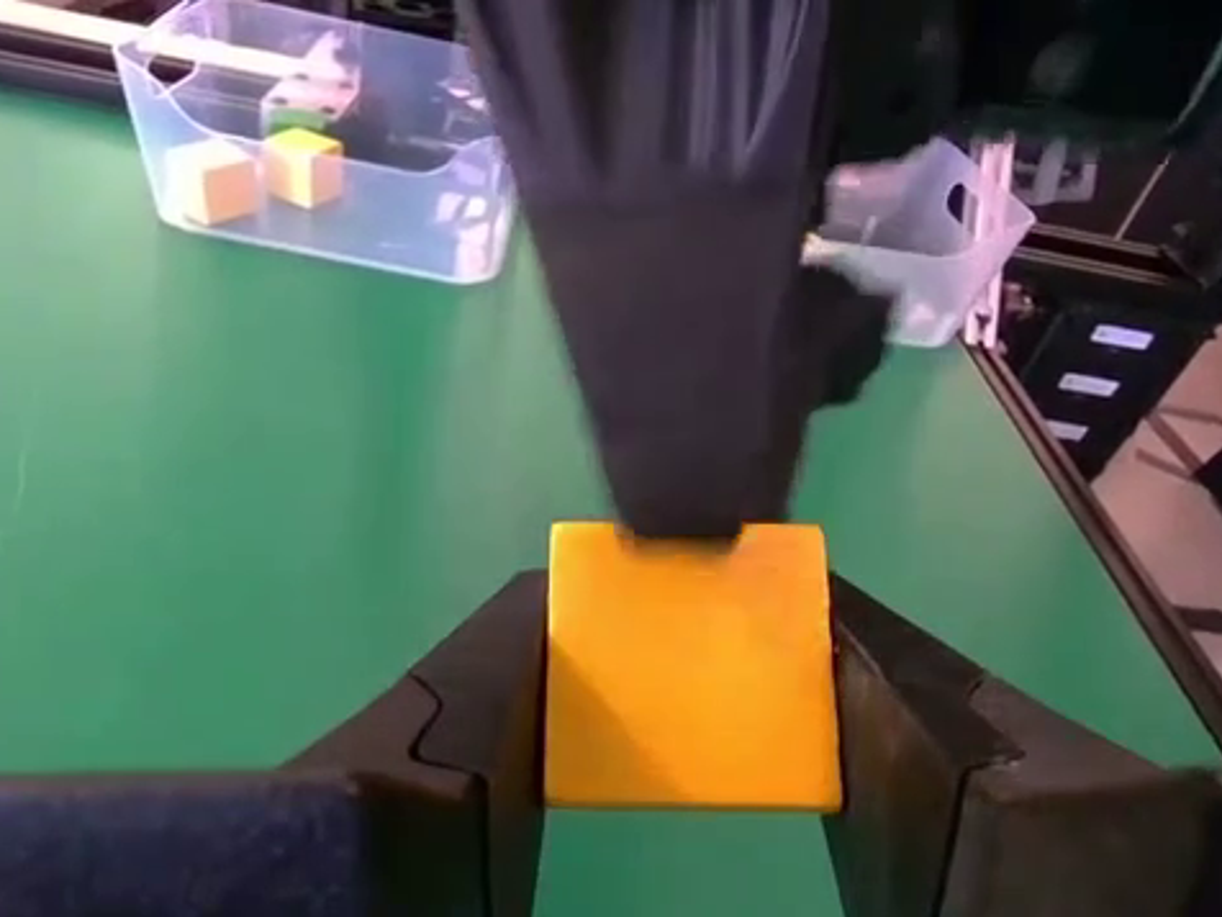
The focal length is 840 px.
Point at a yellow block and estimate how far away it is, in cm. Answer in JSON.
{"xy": [691, 717], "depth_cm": 8.5}
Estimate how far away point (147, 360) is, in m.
0.337
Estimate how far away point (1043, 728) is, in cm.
6.6
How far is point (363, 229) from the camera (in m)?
0.411
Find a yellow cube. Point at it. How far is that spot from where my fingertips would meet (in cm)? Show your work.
Where the fingertips would meet: at (675, 615), depth ≈ 11.0 cm
Yellow cube: at (299, 152), depth ≈ 38.6 cm
Ahead = object depth - fingertip depth = 38.6 - 11.0 = 27.6 cm
Right of the fingertips ≈ -15.0 cm
Down from the fingertips ≈ -16.7 cm
Distance = sqrt(ahead^2 + right^2 + down^2) = sqrt(27.6^2 + (-15.0)^2 + (-16.7)^2) = 35.6 cm
